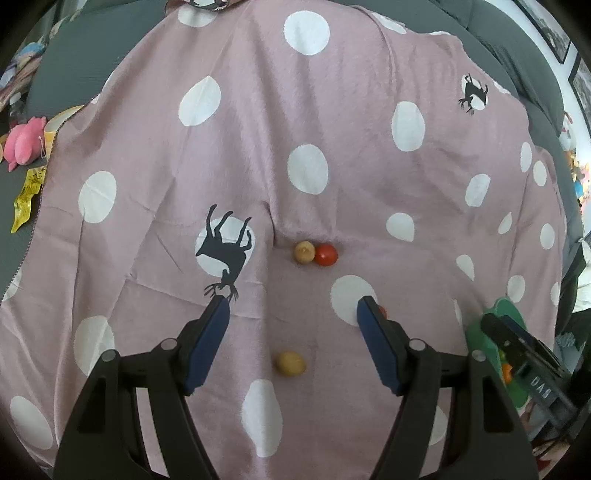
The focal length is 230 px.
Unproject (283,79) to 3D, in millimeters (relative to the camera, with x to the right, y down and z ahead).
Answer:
(-16, -200, 228)

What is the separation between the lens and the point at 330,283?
271 millimetres

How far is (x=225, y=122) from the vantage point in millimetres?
232

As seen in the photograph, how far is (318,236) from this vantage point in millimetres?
274

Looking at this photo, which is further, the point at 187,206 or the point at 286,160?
the point at 286,160

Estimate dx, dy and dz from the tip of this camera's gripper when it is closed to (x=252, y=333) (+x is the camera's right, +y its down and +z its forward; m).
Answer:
(-0.037, 0.044, 0.050)

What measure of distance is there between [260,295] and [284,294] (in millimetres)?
48

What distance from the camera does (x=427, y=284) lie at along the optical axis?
11.61 inches

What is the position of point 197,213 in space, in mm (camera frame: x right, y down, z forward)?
(-110, -31, 237)

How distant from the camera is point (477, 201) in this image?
32.2cm

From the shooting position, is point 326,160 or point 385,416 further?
point 326,160

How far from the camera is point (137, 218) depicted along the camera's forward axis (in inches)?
8.39

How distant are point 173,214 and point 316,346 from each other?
0.212m

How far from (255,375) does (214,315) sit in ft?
0.327

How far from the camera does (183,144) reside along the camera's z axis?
0.230 meters

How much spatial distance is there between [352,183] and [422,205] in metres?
0.131

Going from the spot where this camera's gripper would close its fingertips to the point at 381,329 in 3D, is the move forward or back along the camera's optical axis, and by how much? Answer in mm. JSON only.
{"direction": "back", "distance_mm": 46}

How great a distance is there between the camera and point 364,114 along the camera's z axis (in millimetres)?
257

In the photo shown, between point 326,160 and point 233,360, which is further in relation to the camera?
point 326,160

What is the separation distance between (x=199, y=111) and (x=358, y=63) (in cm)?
20.9

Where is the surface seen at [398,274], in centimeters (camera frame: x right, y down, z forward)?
(14.9, 4.7, 30.4)

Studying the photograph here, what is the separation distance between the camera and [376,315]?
9.4 cm

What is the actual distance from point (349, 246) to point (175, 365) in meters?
0.257

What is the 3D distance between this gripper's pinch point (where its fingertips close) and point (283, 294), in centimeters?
11.6

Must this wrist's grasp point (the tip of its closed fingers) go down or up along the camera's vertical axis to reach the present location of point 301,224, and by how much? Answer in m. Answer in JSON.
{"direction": "up", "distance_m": 0.056}
